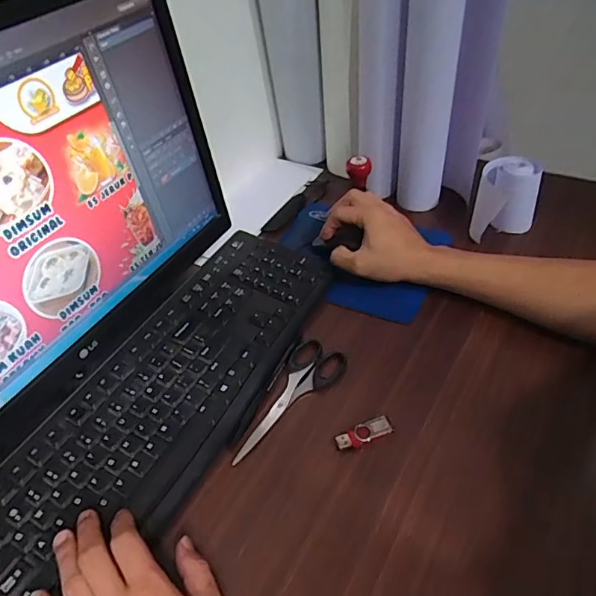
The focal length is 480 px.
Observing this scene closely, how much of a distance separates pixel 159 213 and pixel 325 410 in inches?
10.00

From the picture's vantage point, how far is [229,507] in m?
0.410

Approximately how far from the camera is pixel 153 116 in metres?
0.441

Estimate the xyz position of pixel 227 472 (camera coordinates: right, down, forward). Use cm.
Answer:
(-6.3, 15.6, 43.1)

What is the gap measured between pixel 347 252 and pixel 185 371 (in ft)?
0.758

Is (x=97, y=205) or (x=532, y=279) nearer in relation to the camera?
(x=97, y=205)

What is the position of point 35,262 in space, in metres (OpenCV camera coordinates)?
(-0.208, -0.028, 0.383)

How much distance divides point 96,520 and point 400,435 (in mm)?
265

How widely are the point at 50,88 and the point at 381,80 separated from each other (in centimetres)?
41.6

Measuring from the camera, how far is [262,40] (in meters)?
0.707

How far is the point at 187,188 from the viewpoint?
51.0 cm

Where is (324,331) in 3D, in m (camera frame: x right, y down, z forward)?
(0.030, 0.037, 0.540)

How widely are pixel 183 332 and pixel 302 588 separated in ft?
0.904

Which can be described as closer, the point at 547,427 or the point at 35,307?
the point at 35,307

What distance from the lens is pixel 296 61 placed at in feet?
2.303

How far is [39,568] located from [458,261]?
0.476 meters

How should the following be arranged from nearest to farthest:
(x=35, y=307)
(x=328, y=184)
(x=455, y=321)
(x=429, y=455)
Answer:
(x=35, y=307) < (x=429, y=455) < (x=455, y=321) < (x=328, y=184)

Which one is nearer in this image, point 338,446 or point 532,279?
point 338,446

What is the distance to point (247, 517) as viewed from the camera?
40.5 centimetres

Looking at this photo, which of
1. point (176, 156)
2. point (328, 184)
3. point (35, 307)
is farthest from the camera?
point (328, 184)

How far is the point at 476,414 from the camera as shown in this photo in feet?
1.519

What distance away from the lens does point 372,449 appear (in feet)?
1.429

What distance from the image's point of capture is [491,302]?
21.09 inches
